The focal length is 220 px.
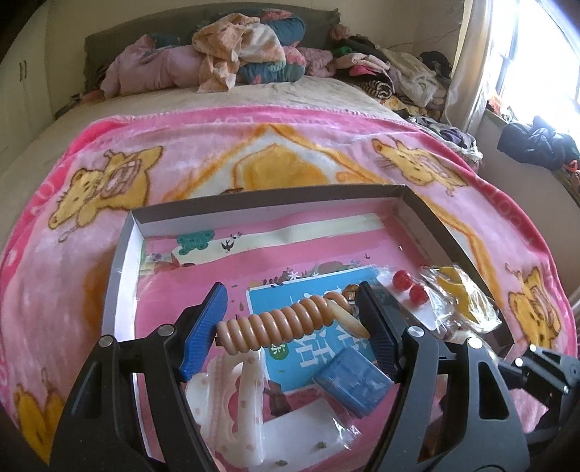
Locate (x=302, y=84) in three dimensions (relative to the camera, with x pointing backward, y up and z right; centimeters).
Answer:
(-89.6, 69.5, 6.1)

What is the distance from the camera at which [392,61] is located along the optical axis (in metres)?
1.19

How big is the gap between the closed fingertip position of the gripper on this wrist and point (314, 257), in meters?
0.07

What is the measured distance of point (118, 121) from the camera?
1.259ft

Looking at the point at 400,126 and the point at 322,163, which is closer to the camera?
the point at 322,163

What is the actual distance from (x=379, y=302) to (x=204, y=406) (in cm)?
10.3

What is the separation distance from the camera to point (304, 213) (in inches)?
8.91

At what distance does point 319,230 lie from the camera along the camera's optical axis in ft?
0.73

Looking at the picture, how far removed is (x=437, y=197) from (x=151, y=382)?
398 mm

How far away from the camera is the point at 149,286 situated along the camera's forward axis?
15.6 cm

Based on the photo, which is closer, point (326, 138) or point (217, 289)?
point (217, 289)

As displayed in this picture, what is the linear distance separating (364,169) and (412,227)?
142 millimetres

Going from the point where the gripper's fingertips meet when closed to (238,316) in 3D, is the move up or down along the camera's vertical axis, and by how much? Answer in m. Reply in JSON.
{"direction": "down", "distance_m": 0.027}

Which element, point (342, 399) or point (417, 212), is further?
point (417, 212)

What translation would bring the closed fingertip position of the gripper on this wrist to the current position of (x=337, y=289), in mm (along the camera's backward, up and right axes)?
(-45, -13, 40)

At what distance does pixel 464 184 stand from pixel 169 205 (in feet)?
1.72

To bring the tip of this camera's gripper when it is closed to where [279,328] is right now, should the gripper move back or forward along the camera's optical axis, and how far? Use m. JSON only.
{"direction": "back", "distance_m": 0.036}

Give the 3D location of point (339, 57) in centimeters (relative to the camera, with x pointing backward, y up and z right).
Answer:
(-119.4, 121.5, 35.5)

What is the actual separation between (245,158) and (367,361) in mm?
291

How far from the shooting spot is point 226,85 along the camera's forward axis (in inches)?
27.61

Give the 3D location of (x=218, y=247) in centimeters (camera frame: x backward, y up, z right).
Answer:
(-19.4, -1.5, -6.4)

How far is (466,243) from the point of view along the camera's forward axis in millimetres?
238

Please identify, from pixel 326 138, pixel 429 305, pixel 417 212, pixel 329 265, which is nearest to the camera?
pixel 429 305

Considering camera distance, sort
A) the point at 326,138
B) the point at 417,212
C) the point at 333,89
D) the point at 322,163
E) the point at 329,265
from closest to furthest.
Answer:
1. the point at 329,265
2. the point at 417,212
3. the point at 322,163
4. the point at 326,138
5. the point at 333,89

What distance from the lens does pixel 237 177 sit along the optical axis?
27.5 cm

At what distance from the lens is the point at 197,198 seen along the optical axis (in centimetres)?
18.5

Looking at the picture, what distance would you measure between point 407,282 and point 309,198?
12.2 cm
